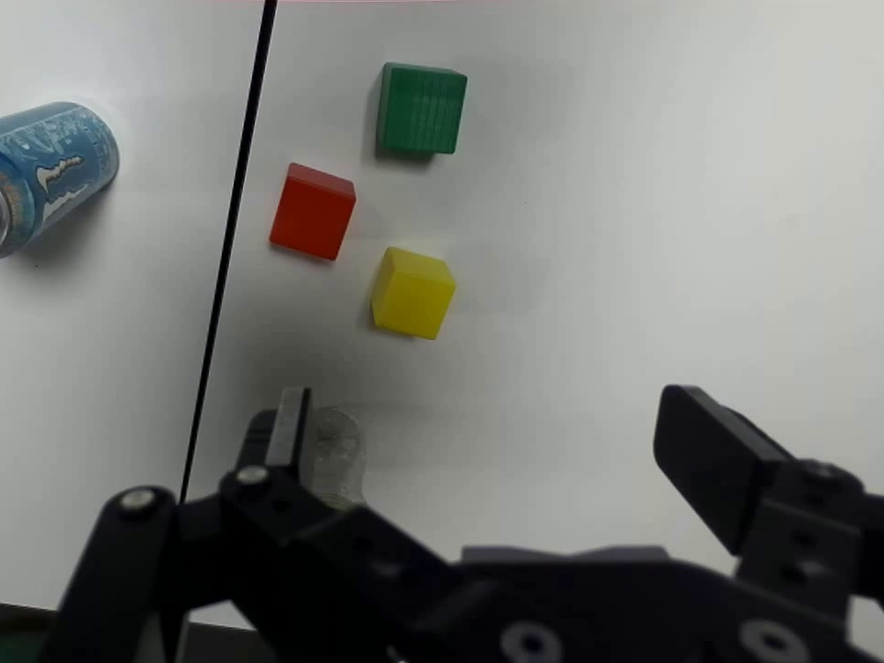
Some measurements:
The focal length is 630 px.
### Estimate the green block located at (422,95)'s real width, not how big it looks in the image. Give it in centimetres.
5.3

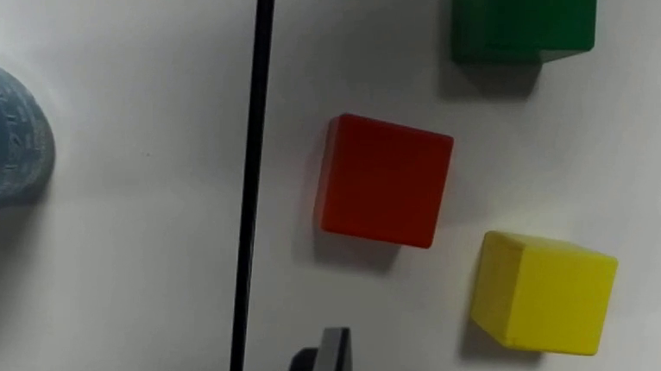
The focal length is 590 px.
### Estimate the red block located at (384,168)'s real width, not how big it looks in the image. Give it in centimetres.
5.2

